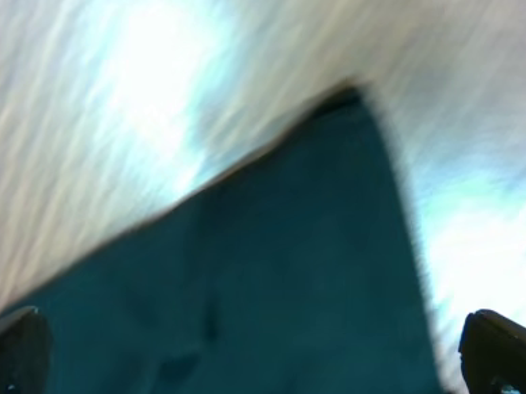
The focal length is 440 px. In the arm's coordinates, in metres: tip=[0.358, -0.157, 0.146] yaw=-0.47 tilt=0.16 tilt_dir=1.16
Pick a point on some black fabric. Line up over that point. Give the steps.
Black fabric: at (241, 313)
Spot straight below the gripper: (259, 162)
Gap right in the image ≈ -0.010 m
Gap up in the image ≈ -0.094 m
Image right, in the arm's axes = (cos(yaw), sin(yaw)) = (cos(-0.47), sin(-0.47)) = (0.892, -0.453)
Image up, in the arm's axes = (-sin(yaw), cos(yaw)) = (0.453, 0.892)
Move = gap right × image right + gap up × image up = -0.010 × (0.892, -0.453) + (-0.094) × (0.453, 0.892) = (-0.052, -0.079) m
Goal = tip + move = (0.358, -0.157) + (-0.052, -0.079) = (0.306, -0.236) m
Length of the move = √((-0.052)² + (-0.079)²) = 0.095 m
Lined up before the move (within 0.02 m)? 0.095 ≥ 0.02, so no
